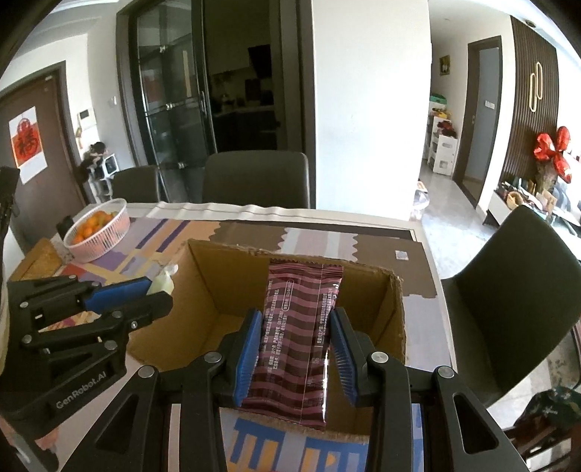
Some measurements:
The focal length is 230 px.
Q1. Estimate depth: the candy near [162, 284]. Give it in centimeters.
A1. 14.8 cm.

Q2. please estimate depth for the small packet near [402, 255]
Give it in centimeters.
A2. 42.5 cm.

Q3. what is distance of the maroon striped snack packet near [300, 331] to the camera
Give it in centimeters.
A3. 11.3 cm.

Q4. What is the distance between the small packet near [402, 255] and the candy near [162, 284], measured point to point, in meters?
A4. 0.424 m.

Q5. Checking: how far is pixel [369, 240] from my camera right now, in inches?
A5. 18.7 in.

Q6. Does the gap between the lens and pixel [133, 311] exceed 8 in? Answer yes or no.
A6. No.

